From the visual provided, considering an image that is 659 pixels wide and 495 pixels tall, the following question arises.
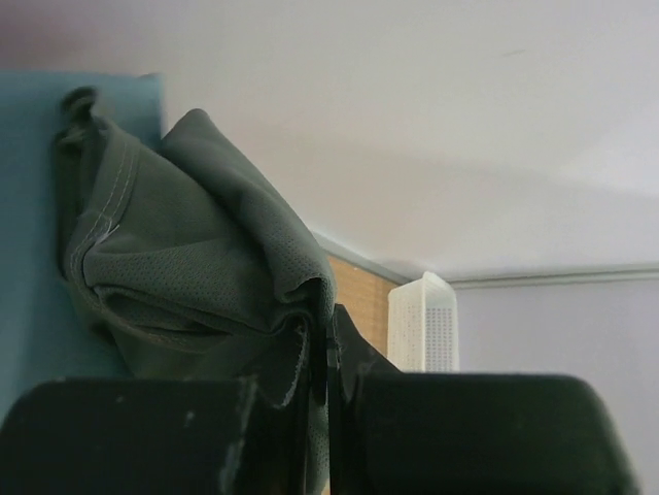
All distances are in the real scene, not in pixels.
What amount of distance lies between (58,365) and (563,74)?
0.383m

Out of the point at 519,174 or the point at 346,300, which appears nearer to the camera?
the point at 519,174

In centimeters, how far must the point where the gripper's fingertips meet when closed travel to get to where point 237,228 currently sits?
4.1

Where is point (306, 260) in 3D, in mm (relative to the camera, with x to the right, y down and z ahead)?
(-7, 3, 125)

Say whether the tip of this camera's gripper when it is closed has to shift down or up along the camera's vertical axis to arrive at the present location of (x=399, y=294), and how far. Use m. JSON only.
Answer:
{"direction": "down", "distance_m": 0.086}

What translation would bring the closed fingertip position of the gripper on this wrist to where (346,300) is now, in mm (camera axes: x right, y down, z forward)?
(35, 82, 655)

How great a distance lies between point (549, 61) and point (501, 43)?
0.046 metres

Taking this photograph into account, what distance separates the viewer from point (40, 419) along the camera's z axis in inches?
1.21

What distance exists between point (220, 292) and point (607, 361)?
1.014 m

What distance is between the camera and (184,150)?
165 millimetres

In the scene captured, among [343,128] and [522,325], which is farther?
[522,325]

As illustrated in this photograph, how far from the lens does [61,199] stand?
180 millimetres

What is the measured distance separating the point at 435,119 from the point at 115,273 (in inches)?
12.85

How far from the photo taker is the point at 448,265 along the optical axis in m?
0.964

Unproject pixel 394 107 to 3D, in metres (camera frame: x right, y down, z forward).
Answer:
(0.058, -0.128, 0.363)

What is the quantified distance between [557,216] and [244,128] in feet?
1.599

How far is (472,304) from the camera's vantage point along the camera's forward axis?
1.072 m

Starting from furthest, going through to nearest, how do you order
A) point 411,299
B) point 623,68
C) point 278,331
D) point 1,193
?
point 411,299 > point 623,68 > point 1,193 > point 278,331

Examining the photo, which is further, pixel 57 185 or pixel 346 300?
pixel 346 300

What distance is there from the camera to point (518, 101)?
35.0 centimetres

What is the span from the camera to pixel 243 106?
36.6 centimetres

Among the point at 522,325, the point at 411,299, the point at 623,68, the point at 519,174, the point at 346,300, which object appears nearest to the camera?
the point at 623,68

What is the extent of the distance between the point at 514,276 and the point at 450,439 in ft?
3.571

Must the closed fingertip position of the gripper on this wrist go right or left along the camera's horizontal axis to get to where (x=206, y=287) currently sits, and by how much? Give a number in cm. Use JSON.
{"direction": "left", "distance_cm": 3.8}

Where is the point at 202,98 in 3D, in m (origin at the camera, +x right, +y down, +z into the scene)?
(-0.113, -0.134, 0.356)

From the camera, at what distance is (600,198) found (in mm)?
548

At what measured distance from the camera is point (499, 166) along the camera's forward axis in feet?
1.543
